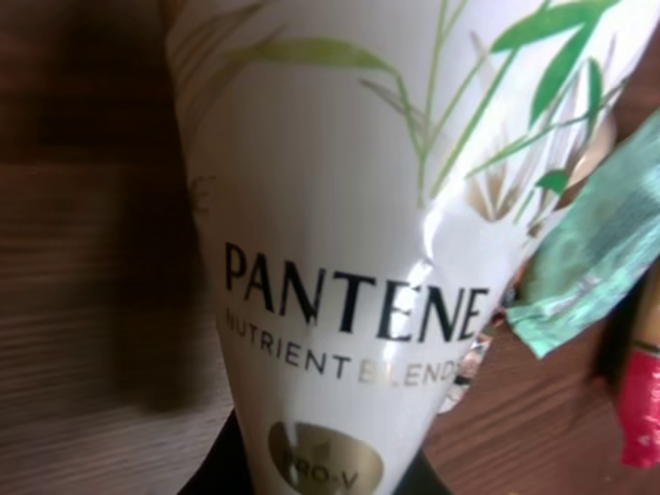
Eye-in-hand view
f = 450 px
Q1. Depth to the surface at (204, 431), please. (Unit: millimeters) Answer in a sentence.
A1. Looking through the camera, the surface at (204, 431) is about 184 mm away.

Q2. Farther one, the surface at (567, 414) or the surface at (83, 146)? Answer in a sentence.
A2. Comparing the surface at (567, 414) with the surface at (83, 146), the object at greater depth is the surface at (567, 414).

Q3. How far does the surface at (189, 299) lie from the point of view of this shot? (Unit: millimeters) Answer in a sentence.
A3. The estimated depth of the surface at (189, 299) from the camera is 165 mm.

